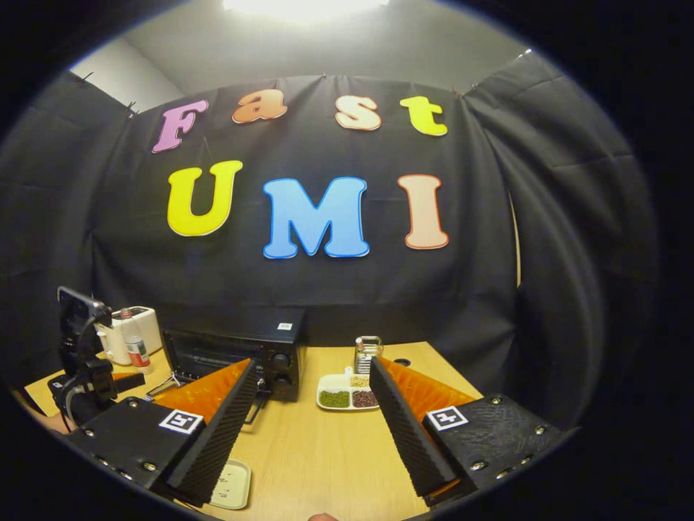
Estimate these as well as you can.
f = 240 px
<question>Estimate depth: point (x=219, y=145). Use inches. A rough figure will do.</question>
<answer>Approximately 27 inches.</answer>
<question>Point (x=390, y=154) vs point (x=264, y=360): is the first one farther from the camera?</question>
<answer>Yep.</answer>
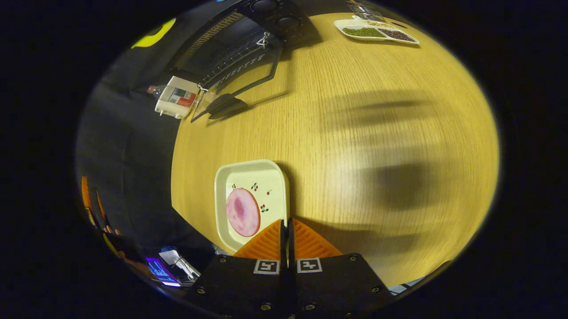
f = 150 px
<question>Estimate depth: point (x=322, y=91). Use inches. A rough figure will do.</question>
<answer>Approximately 6 inches.</answer>
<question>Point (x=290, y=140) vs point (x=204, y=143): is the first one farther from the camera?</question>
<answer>Nope.</answer>
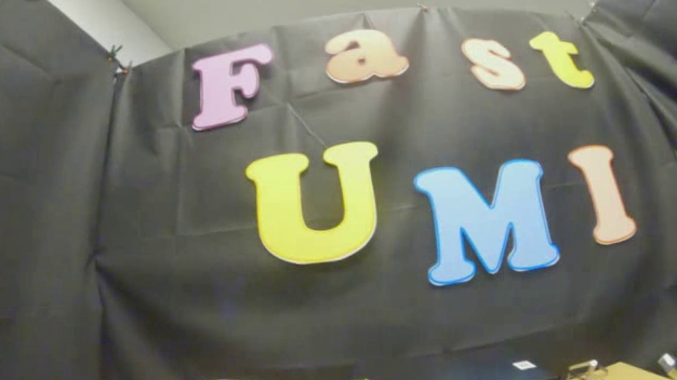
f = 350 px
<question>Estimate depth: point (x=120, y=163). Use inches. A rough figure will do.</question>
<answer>Approximately 40 inches.</answer>
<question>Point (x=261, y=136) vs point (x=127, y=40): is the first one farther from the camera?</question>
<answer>Nope.</answer>
